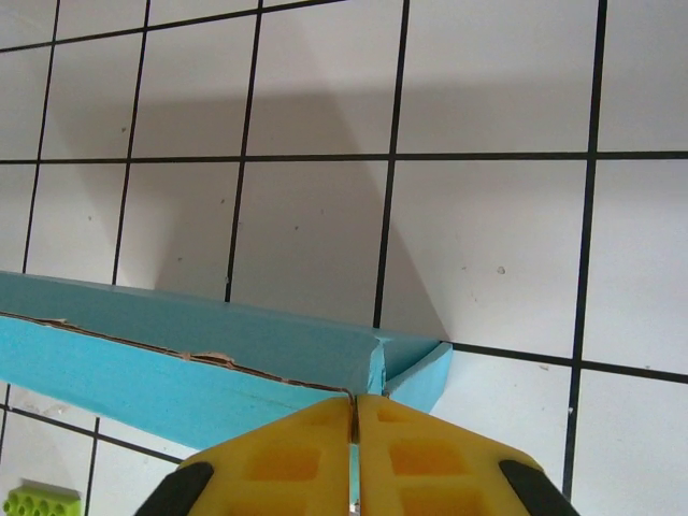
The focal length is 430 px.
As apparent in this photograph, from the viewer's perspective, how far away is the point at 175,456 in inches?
10.85

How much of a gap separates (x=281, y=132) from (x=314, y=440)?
0.227 m

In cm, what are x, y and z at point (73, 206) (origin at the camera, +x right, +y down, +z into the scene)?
(-21.0, -4.3, 32.8)

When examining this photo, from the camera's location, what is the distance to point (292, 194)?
0.854 feet

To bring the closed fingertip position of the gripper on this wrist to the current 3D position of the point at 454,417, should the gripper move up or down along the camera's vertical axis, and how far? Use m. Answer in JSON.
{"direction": "down", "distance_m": 0.045}

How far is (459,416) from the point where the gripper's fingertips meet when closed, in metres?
0.143

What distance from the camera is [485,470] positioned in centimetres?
6.0

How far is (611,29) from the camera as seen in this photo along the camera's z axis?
20.5 centimetres

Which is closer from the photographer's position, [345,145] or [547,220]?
[547,220]

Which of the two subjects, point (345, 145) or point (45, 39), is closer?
point (345, 145)

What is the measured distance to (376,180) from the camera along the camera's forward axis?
24.2cm

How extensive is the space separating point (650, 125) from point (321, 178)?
0.549 feet

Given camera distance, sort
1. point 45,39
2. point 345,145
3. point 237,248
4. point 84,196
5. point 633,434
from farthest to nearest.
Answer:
point 45,39
point 84,196
point 237,248
point 345,145
point 633,434

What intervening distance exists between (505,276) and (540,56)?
114mm

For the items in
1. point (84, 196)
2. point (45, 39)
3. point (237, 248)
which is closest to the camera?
point (237, 248)

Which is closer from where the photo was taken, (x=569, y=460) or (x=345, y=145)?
(x=569, y=460)

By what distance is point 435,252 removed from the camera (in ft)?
0.745

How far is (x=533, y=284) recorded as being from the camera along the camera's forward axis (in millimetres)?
209

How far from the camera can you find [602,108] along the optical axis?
0.668ft

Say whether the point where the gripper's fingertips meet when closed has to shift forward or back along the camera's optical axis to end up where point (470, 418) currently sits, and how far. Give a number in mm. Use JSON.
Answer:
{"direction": "forward", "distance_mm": 122}

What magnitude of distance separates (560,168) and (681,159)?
49mm

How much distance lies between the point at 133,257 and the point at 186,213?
0.054 m

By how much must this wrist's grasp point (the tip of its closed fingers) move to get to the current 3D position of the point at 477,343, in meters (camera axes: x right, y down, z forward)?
(0.066, 0.007, 0.123)

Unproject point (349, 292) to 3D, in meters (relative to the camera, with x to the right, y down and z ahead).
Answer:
(0.004, 0.017, 0.242)

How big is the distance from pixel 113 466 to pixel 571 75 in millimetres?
371

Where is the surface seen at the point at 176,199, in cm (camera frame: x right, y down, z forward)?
(-11.5, -4.3, 29.2)

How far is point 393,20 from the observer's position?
0.245 metres
